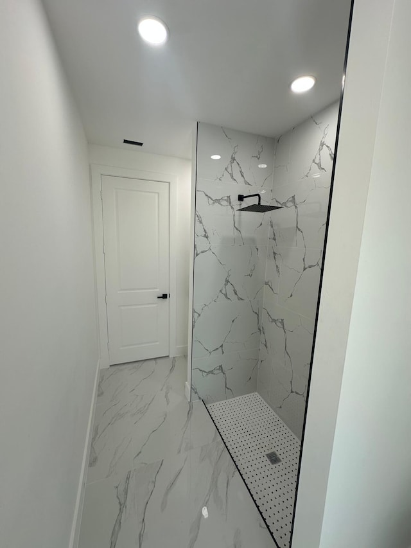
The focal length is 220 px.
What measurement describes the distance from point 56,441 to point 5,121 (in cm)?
114

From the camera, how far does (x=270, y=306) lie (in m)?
2.14

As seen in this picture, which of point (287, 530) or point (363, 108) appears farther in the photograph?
point (287, 530)

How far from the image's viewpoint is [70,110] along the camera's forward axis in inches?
55.3

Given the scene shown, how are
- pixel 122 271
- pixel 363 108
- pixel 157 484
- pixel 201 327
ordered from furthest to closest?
pixel 122 271
pixel 201 327
pixel 157 484
pixel 363 108

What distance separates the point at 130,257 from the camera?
102 inches

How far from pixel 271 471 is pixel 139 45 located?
2653 millimetres

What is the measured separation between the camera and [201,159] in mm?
1858

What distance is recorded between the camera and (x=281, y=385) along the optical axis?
2.01 metres

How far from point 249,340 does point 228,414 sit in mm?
702

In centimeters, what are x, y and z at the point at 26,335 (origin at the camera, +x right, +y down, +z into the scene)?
(-53, 18, 65)

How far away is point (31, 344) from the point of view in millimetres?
689

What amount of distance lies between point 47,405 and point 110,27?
63.1 inches

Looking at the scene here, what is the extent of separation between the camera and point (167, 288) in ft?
9.20

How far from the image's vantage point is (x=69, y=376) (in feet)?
3.76

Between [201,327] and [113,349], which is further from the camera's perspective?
[113,349]

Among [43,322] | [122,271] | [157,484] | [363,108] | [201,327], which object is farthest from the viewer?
[122,271]

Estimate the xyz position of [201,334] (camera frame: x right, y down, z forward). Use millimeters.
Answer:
(-33, 563, 2066)

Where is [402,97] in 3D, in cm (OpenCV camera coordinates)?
(52, -46, 58)

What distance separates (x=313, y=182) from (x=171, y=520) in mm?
2348

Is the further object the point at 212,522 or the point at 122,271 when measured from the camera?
the point at 122,271

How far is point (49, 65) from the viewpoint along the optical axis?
97cm

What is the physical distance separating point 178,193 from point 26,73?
1.98m
